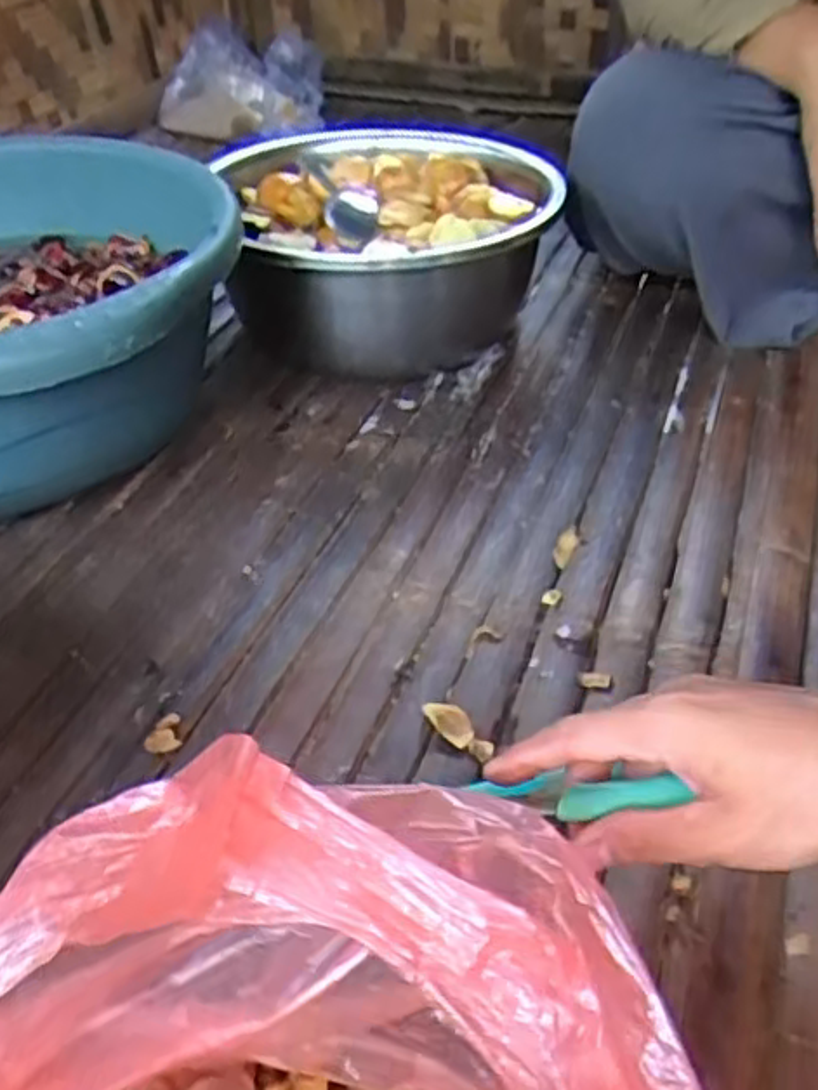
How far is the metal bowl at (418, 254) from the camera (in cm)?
80.7
